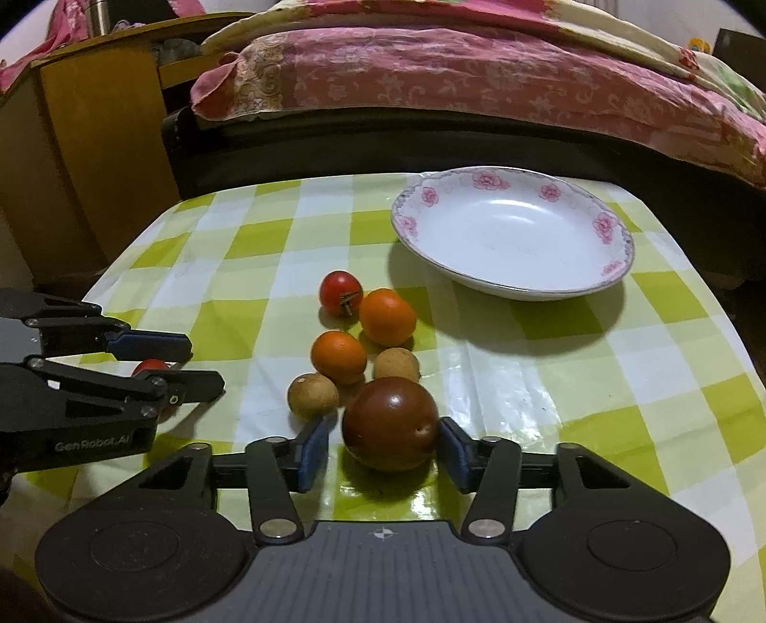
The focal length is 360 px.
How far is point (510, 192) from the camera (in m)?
0.293
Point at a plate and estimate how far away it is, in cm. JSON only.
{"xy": [520, 234], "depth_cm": 26.4}
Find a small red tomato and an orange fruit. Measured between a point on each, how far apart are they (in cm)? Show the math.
Small red tomato: at (341, 293), depth ≈ 21.1 cm
Orange fruit: at (387, 317), depth ≈ 19.3 cm
Gap across the image ≈ 3.1 cm
Depth gap = 21.1 − 19.3 = 1.8 cm
Distance = √(gap across the image² + depth gap²) = √(3.1² + 1.8²) = 3.6 cm
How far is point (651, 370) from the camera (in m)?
0.173
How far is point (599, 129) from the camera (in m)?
0.288
